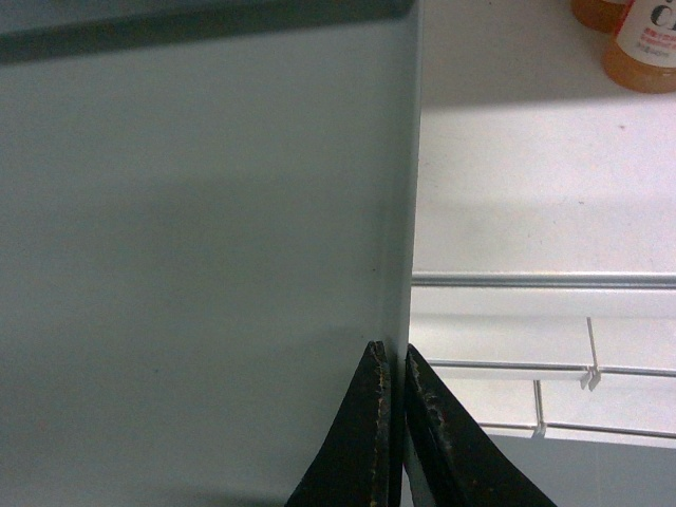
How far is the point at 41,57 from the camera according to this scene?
7.24 inches

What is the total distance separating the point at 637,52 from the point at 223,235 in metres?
0.287

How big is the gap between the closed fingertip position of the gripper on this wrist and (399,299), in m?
0.015

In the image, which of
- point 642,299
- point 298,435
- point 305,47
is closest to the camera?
point 298,435

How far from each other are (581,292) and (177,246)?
206 mm

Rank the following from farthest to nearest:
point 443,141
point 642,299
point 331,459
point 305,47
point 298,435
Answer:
point 443,141, point 642,299, point 305,47, point 298,435, point 331,459

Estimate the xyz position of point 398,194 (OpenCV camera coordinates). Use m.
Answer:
(0.016, -0.019, 0.124)

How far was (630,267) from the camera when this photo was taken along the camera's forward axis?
22.4 centimetres

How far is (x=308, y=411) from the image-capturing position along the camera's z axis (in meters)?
0.106

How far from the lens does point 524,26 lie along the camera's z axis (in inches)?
12.84

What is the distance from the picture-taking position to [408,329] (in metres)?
0.101

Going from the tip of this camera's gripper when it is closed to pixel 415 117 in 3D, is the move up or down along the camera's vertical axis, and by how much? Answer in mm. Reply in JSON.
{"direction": "up", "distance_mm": 67}

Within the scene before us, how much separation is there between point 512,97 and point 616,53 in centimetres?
7.2

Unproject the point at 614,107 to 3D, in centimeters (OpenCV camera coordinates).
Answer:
(17.9, -10.1, 27.7)

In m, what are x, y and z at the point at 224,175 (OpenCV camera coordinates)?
(-0.040, -0.028, 0.142)

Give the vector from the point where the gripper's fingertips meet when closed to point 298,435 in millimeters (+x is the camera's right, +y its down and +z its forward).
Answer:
(-20, 21, 4)

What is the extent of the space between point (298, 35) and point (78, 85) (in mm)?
94

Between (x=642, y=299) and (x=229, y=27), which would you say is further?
(x=642, y=299)

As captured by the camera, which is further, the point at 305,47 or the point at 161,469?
the point at 305,47

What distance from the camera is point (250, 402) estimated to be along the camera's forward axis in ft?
0.363

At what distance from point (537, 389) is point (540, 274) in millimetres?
540

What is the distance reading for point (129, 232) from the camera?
14.0 cm

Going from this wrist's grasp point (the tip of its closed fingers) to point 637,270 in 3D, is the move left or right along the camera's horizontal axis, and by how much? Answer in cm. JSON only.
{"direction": "right", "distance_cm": 14.7}

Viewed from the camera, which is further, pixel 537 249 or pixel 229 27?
pixel 537 249

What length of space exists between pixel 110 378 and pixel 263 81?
11.3 cm

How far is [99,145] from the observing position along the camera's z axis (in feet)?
0.523

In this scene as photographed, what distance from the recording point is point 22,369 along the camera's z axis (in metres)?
0.129
